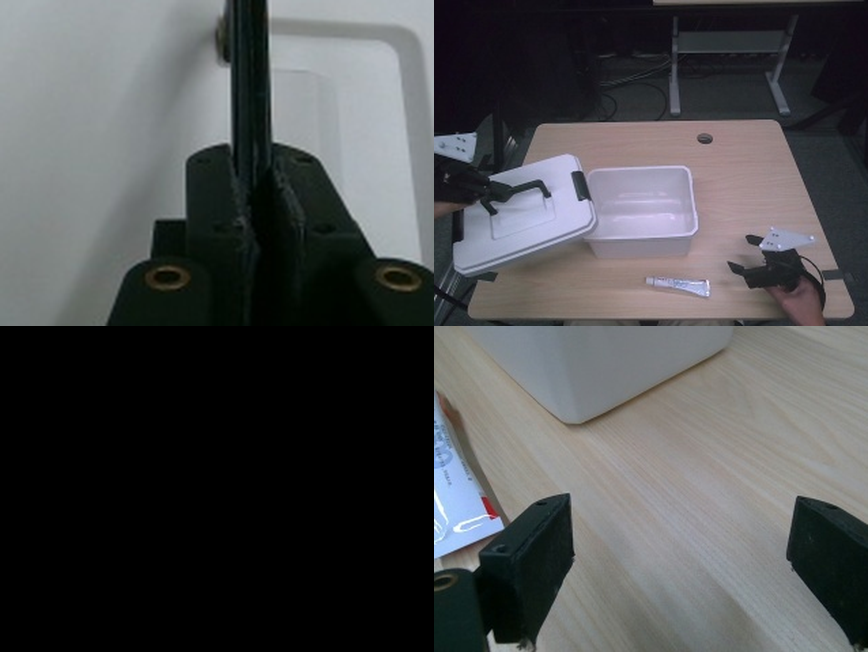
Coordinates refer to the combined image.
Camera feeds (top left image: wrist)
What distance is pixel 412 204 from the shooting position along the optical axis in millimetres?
145

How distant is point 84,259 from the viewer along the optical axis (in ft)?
0.378

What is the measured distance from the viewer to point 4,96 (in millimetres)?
129

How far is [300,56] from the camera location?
0.152 meters

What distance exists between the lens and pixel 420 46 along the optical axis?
0.155 metres

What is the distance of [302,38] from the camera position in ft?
0.508

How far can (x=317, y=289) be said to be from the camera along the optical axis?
7.6cm

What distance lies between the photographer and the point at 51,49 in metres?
0.137

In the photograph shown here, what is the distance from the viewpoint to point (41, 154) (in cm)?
12.4
